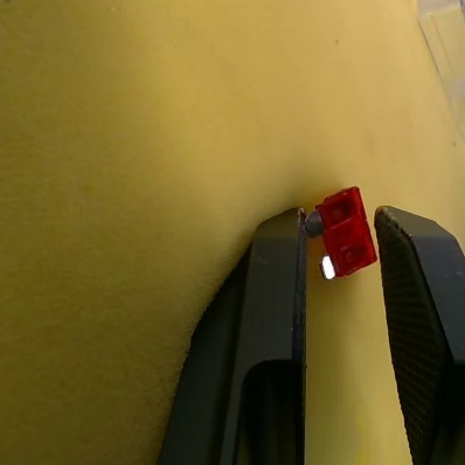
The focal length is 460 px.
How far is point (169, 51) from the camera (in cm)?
7.7
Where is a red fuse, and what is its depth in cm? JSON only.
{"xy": [345, 230], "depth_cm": 9.8}
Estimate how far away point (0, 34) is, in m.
0.057
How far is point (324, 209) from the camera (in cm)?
9.9
